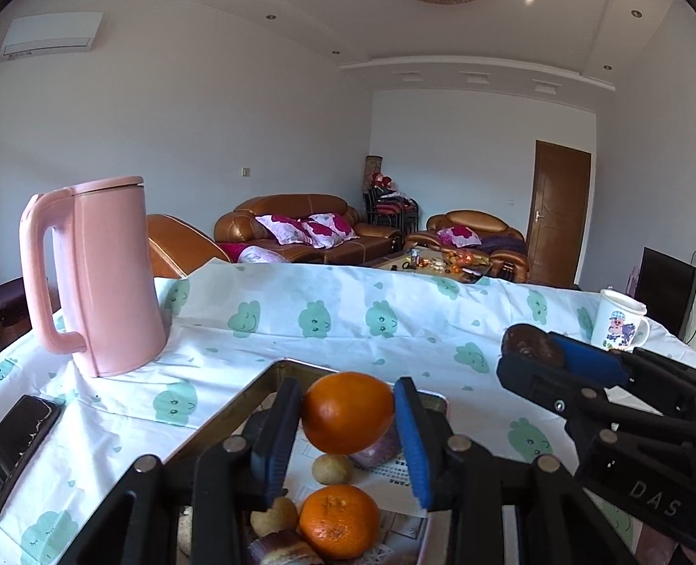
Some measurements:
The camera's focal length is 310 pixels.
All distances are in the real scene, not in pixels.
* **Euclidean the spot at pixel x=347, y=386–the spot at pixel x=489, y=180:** 4576 mm
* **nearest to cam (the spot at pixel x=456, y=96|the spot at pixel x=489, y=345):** The spot at pixel x=489, y=345
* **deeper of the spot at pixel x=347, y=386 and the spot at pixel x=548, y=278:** The spot at pixel x=548, y=278
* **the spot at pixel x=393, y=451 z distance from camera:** 181 mm
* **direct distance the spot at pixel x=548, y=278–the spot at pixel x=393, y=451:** 4587 mm
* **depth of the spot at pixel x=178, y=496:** 56 mm
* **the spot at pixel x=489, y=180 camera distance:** 3905 mm
